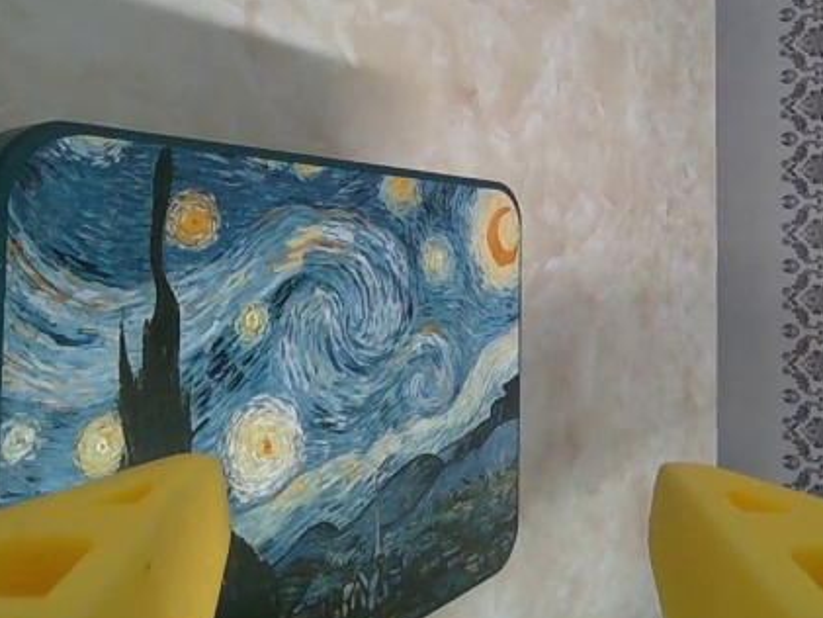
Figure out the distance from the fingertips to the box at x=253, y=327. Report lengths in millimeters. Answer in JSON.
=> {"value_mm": 92}
